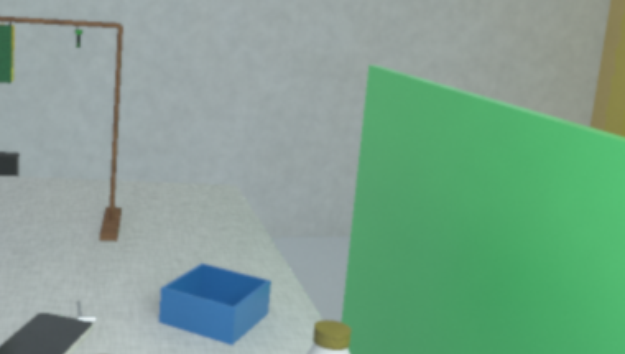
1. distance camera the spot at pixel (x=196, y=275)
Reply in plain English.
I'd say 99.8 centimetres.
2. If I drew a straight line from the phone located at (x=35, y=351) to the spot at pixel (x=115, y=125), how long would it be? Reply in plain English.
They're about 50.6 centimetres apart.
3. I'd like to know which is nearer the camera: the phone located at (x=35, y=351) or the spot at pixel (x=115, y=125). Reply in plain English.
The phone located at (x=35, y=351), it seems.
